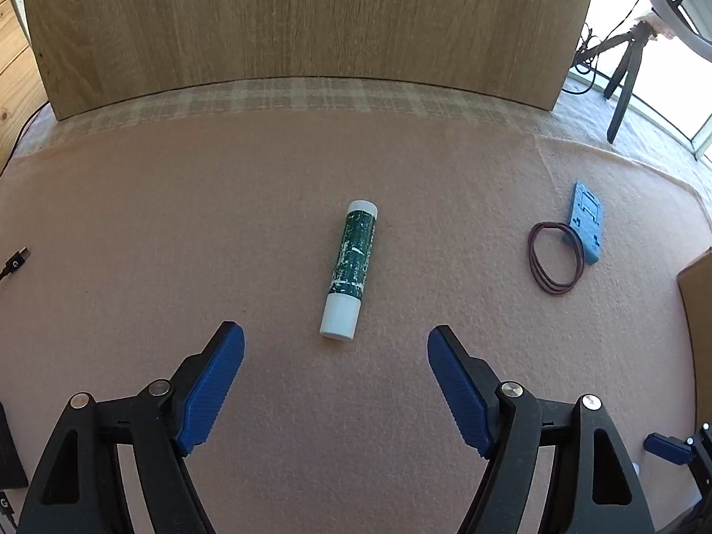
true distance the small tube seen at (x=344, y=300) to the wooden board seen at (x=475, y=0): 10 in
